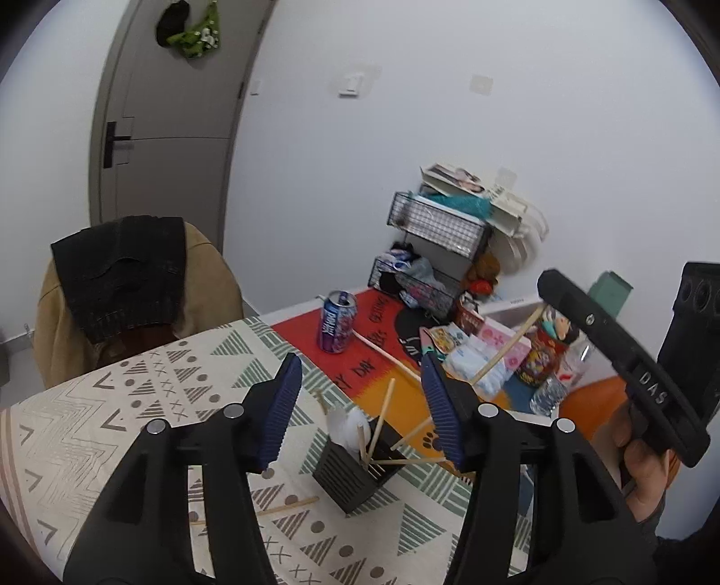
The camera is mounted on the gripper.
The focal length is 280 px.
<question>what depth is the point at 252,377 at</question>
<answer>Roughly 41.0 centimeters from the viewpoint.</answer>
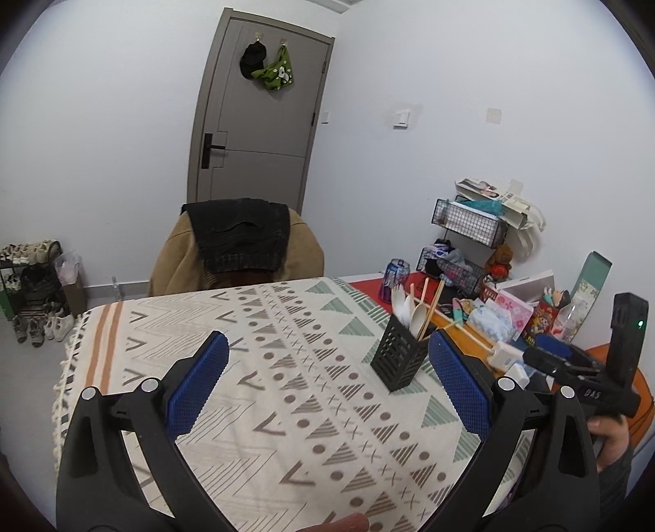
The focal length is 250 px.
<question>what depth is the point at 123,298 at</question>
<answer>Roughly 139.3 centimeters from the viewpoint.</answer>
